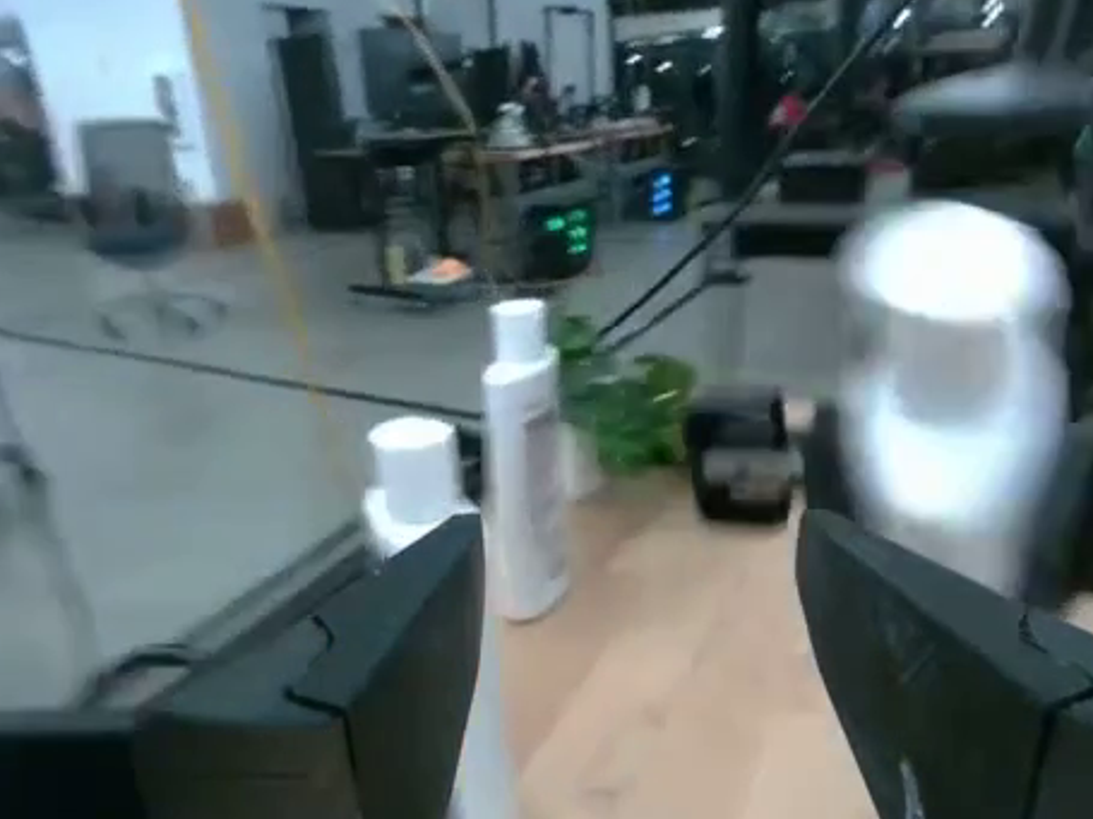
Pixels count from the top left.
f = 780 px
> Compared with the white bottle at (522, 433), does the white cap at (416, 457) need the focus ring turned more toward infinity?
no
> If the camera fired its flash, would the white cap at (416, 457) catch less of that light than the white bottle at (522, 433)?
no
